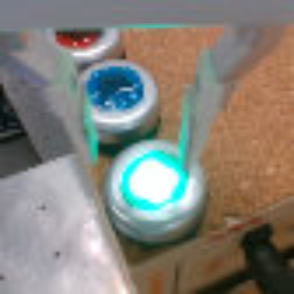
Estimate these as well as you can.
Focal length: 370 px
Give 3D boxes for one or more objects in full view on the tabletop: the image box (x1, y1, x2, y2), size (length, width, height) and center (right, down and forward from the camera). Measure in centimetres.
- illuminated silver push button: [105, 140, 206, 245], [6.5, 6.1, 4.0], [0.5, 3.5, 24.8] cm

